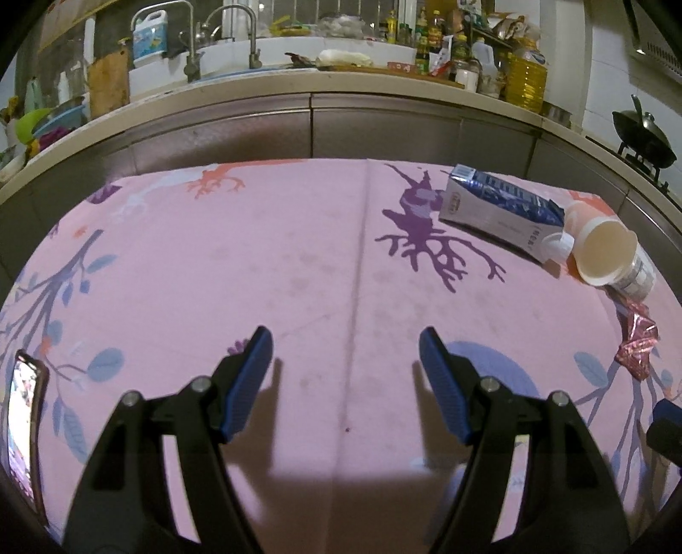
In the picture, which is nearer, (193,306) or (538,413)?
(538,413)

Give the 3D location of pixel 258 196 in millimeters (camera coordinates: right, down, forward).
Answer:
(-95, -81, 267)

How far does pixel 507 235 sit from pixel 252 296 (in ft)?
0.703

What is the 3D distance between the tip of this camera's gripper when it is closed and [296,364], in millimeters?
30

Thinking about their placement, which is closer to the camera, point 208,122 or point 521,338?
point 521,338

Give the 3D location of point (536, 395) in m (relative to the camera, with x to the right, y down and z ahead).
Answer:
(0.115, 0.076, 0.115)

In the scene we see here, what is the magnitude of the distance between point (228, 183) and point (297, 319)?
23.0 cm

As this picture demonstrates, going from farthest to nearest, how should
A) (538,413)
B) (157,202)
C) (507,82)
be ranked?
(507,82) → (157,202) → (538,413)

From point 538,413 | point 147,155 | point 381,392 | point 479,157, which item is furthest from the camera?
point 479,157

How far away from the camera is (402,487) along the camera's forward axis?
0.088 meters

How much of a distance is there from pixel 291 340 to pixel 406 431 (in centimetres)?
8.0

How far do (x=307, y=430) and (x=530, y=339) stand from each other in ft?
0.499

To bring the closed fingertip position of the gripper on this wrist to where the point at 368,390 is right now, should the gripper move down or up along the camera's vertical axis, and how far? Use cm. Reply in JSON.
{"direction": "down", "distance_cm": 2.6}

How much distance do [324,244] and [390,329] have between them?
89 mm

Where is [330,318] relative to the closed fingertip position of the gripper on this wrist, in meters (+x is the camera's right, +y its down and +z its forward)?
(-0.009, -0.007, 0.026)

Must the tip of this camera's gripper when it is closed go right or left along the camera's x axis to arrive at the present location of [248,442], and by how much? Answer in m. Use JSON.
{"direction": "left", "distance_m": 0.046}

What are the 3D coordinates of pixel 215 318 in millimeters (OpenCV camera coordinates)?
(-82, 30, 151)

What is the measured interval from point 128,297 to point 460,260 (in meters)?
0.270

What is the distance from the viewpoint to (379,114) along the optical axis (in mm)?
485

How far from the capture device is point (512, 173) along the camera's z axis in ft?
2.351

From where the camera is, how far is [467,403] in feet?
0.227

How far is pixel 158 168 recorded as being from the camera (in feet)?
1.304

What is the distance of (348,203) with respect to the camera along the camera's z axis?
25.6 cm

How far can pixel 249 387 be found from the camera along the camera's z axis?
0.283 feet

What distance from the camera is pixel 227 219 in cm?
23.2

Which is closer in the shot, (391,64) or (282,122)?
(282,122)

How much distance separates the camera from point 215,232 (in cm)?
21.7
